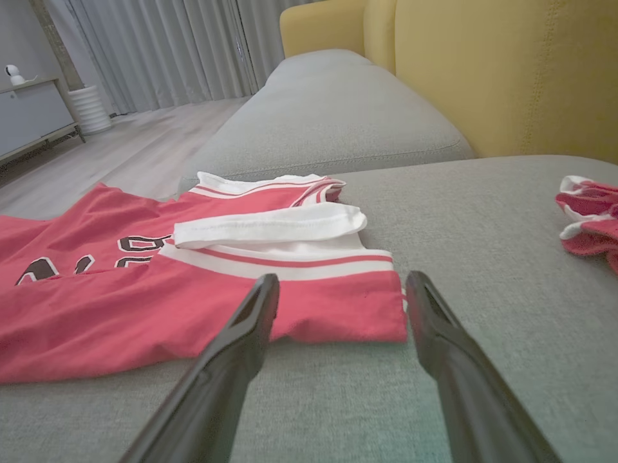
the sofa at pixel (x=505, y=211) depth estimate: 25.2 centimetres
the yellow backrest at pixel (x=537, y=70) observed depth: 43.8 centimetres
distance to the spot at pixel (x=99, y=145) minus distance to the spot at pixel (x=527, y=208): 233.9 centimetres
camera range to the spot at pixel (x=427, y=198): 29.0 centimetres
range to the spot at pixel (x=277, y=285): 10.3 centimetres
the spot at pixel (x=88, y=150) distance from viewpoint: 249.6 centimetres
